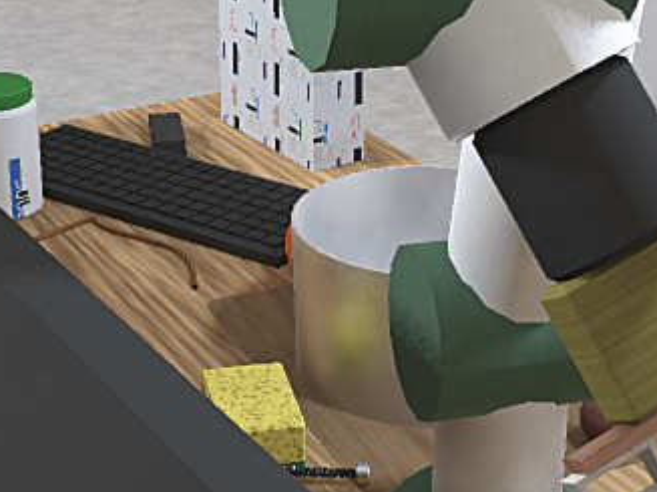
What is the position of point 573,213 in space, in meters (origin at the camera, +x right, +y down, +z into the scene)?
(0.083, -0.011, 0.564)

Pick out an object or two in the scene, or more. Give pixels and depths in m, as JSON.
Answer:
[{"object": "block", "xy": [167, 133], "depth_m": 1.611}, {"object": "sponge", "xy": [260, 408], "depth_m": 1.095}]

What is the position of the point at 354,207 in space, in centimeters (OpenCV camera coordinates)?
(2.0, -2.9, 126.7)

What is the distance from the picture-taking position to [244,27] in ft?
5.308

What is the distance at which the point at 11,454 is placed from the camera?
0.548 meters

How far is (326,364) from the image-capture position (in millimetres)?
1161

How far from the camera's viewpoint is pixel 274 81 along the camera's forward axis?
5.227 feet

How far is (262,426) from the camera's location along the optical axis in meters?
1.074

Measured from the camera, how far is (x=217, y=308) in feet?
4.294

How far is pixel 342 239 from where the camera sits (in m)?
1.269

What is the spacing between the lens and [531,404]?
0.916 m
